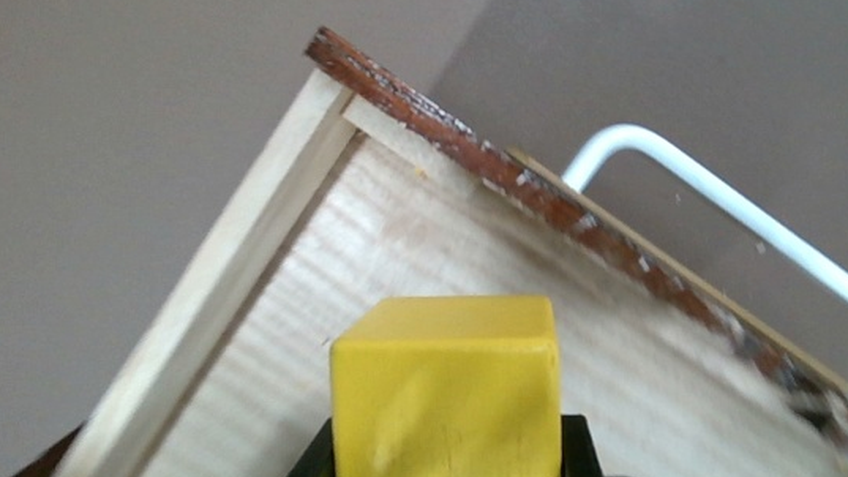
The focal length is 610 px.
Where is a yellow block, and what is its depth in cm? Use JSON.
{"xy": [447, 408], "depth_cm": 12.5}
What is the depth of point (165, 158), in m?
0.337
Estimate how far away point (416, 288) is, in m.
0.233
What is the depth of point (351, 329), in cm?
13.8
